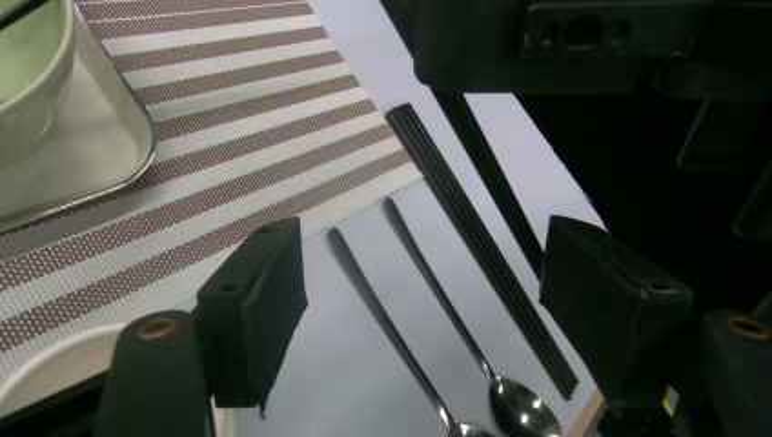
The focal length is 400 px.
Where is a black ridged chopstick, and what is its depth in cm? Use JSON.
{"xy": [403, 119], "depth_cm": 29.5}
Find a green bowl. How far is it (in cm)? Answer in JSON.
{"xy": [39, 40], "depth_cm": 16.6}
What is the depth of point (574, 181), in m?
0.38
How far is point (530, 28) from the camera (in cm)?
6.2
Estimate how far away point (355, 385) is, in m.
0.21
